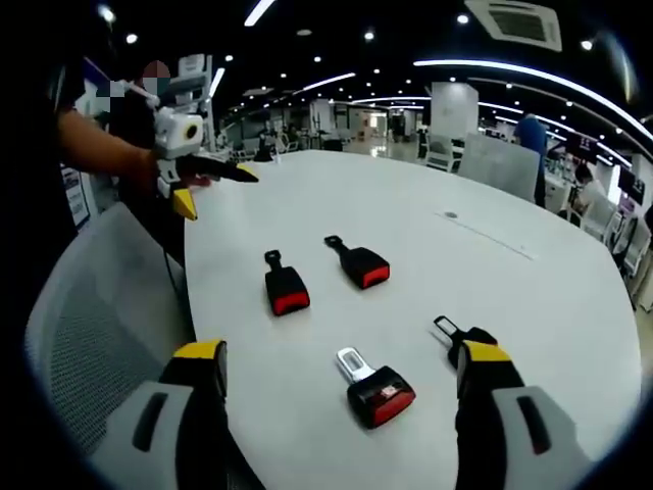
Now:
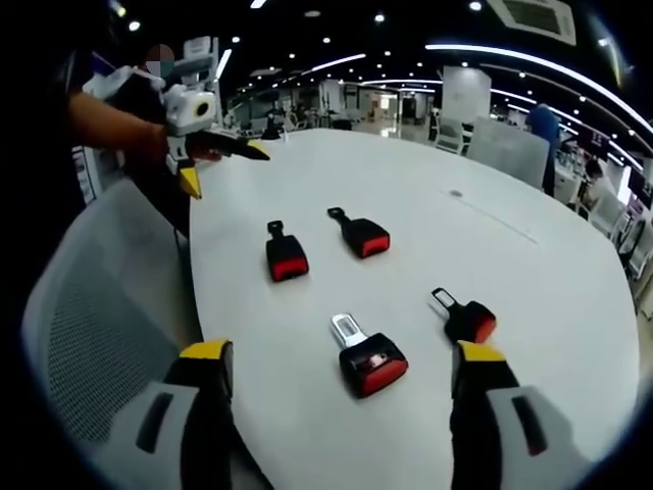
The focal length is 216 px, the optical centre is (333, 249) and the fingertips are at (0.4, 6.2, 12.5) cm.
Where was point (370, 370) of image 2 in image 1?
[379, 404]
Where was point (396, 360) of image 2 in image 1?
[403, 392]
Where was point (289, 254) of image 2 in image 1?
[289, 287]
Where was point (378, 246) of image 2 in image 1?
[378, 276]
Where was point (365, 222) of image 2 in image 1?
[364, 251]
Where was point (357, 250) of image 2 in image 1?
[357, 281]
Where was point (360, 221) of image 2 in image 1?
[359, 250]
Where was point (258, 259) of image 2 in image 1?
[258, 292]
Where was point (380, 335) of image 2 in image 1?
[386, 368]
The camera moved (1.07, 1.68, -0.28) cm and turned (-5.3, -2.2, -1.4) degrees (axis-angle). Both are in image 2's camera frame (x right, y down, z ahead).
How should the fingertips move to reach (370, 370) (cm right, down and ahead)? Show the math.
In image 1: (379, 404)
Lens distortion: too large to triangulate
Depth ≈ 15.3 cm
Right of the camera ≈ 2.9 cm
Down from the camera ≈ 9.8 cm
Offset = (right, down, depth) - fingertips = (2.9, 9.8, 15.3) - (0.4, 6.2, 12.5) = (2.5, 3.6, 2.8) cm
If I closed now, would that point be between the fingertips? no
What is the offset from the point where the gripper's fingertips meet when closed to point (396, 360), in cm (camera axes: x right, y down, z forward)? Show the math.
In image 1: (403, 392)
Lens distortion: too large to triangulate
Depth ≈ 16.0 cm
Right of the camera ≈ 5.3 cm
Down from the camera ≈ 9.4 cm
Offset = (right, down, depth) - fingertips = (5.3, 9.4, 16.0) - (0.4, 6.2, 12.5) = (4.9, 3.2, 3.5) cm
If I closed now, would that point be between the fingertips? no
